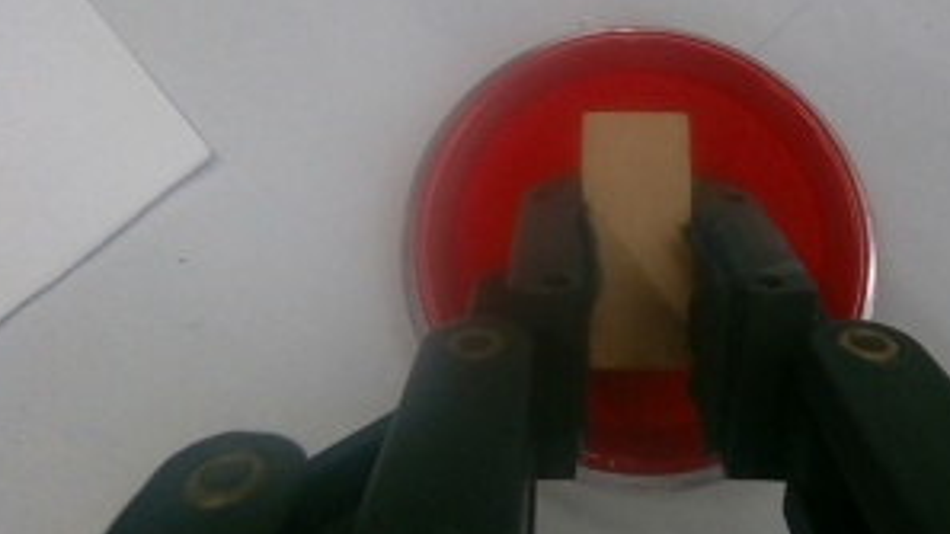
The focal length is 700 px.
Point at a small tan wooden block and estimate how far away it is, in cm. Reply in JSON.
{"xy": [634, 145], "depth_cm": 9.4}
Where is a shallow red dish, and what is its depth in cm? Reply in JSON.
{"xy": [506, 142], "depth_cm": 12.3}
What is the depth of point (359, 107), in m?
0.137
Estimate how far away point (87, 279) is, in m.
0.127
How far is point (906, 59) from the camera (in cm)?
14.1
